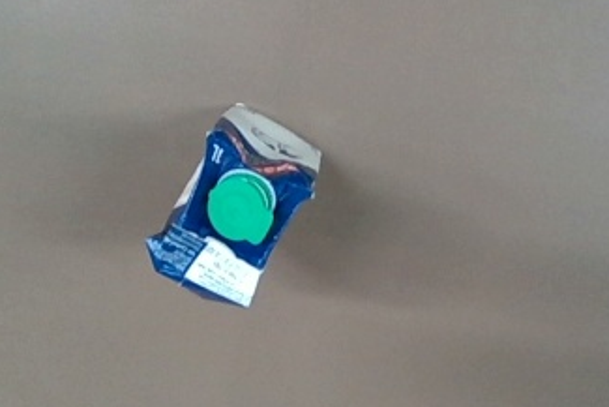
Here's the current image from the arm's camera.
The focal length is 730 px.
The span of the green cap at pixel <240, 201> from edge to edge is 33 millimeters.
